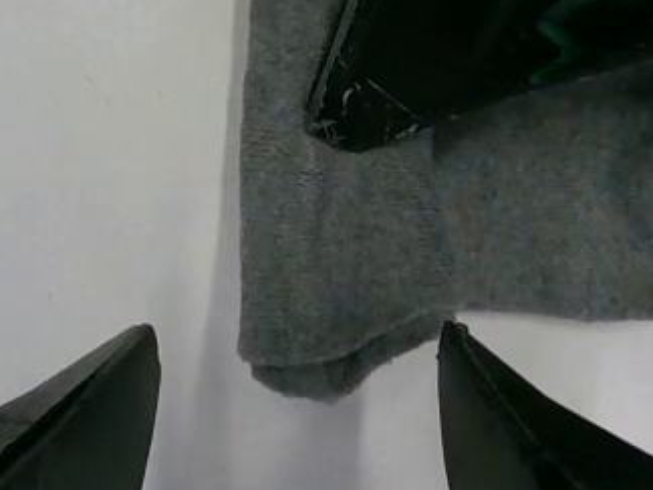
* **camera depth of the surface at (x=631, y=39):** 13.0 cm
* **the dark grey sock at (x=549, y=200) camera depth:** 19.3 cm
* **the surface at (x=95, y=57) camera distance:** 17.6 cm
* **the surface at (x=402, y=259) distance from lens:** 17.7 cm
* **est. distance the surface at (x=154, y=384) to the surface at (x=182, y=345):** 4.7 cm
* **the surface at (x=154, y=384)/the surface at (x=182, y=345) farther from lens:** The surface at (x=182, y=345)
